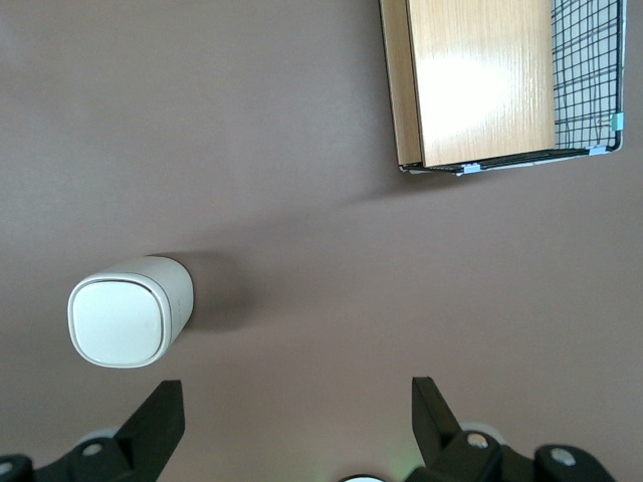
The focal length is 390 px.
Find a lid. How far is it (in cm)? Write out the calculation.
Position in the image: (115, 315)
Opposite edges: (69, 323), (163, 323)
Apparent size = 163 - 69 = 94 px
Actual size ~ 12.2 cm
Distance from the camera = focal length * actual size / apparent size = 390 * 12.2 / 94 = 50.6 cm
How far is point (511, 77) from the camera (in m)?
0.433
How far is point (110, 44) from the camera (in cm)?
56.2
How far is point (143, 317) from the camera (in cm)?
50.0
